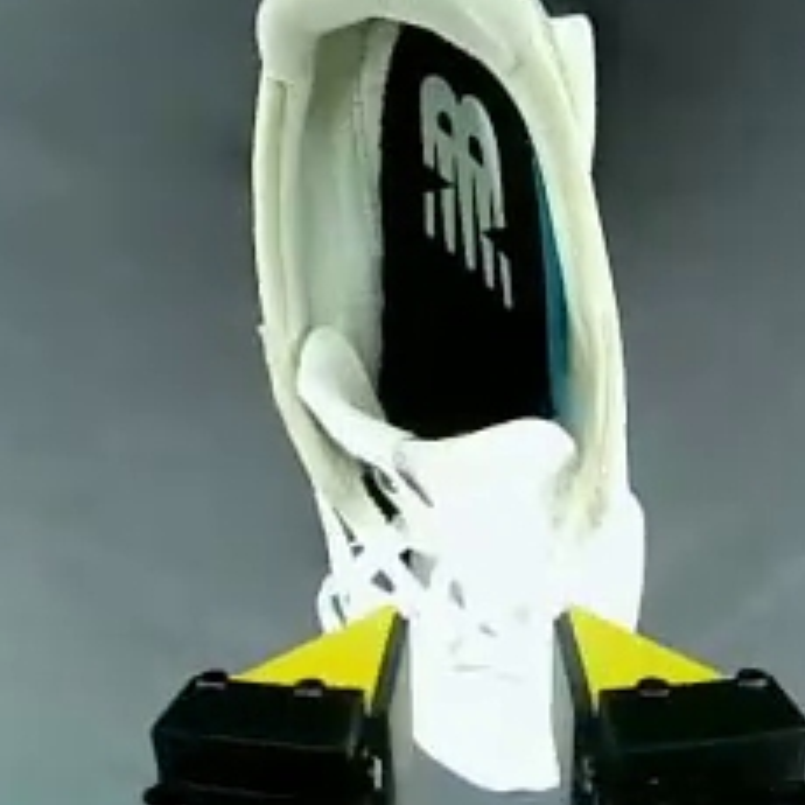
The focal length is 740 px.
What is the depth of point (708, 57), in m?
0.220
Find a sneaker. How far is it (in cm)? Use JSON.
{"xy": [432, 250], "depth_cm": 20.1}
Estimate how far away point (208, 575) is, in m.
0.282
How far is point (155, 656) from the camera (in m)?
0.298
